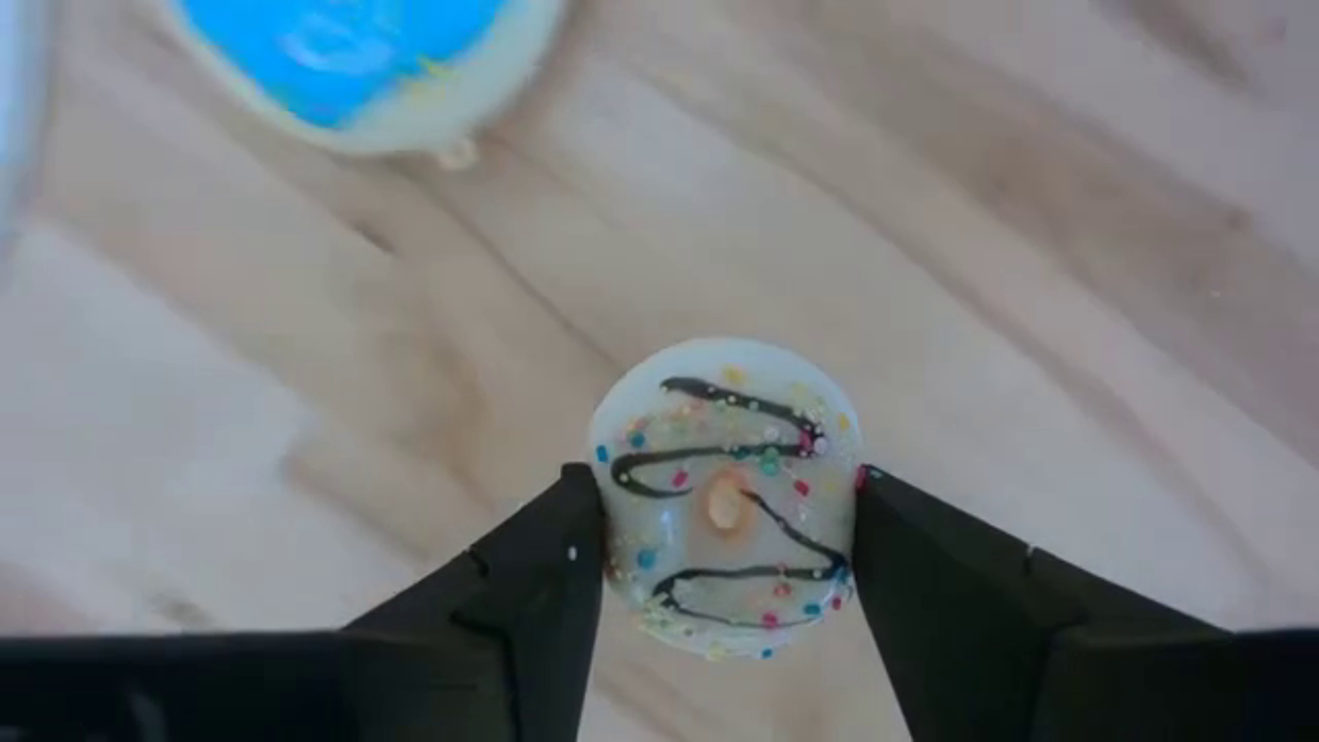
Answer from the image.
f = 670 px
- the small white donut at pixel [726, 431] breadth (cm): 3.7
